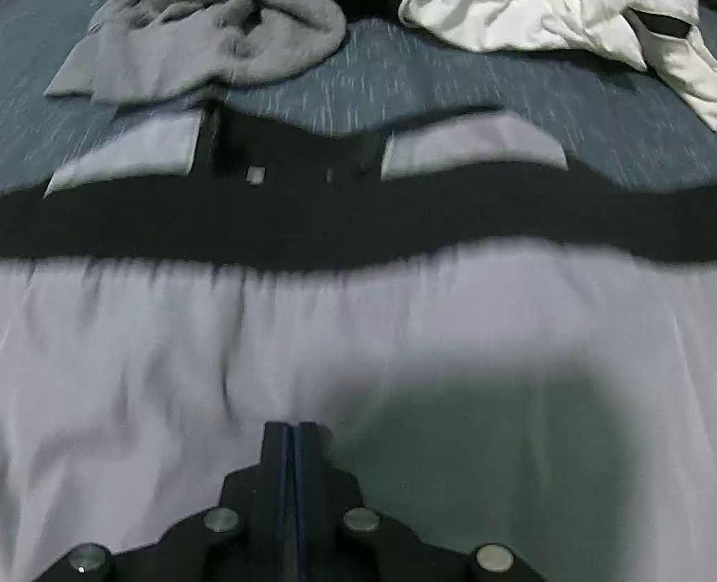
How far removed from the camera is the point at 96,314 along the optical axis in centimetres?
11.2

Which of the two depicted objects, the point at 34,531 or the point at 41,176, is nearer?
the point at 34,531

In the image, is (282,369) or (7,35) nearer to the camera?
(282,369)

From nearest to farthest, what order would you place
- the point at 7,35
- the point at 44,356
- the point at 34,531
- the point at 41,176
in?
the point at 34,531 < the point at 44,356 < the point at 41,176 < the point at 7,35

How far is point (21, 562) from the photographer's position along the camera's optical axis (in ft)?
0.242

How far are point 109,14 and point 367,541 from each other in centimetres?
33.9

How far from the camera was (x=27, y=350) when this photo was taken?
10.4cm

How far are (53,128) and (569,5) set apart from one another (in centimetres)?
32.6

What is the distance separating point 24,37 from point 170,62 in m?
0.255

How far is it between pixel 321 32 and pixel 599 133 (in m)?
0.166

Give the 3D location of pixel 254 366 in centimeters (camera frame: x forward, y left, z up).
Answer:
(11.3, 2.8, -2.0)

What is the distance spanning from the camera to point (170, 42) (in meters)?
0.205

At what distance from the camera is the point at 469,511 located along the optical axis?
96 millimetres

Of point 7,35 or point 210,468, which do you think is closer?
point 210,468

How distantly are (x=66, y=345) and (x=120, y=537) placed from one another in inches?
2.34

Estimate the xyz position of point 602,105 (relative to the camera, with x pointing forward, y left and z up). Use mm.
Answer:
(212, -151, 112)

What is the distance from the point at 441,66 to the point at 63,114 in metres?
0.223

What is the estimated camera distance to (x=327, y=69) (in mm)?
212

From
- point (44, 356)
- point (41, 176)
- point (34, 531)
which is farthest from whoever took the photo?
point (41, 176)

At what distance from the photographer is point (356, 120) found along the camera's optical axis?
191mm

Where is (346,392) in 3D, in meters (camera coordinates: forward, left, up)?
(0.111, 0.003, -0.026)

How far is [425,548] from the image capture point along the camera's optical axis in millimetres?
66

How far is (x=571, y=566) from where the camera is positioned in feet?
0.285
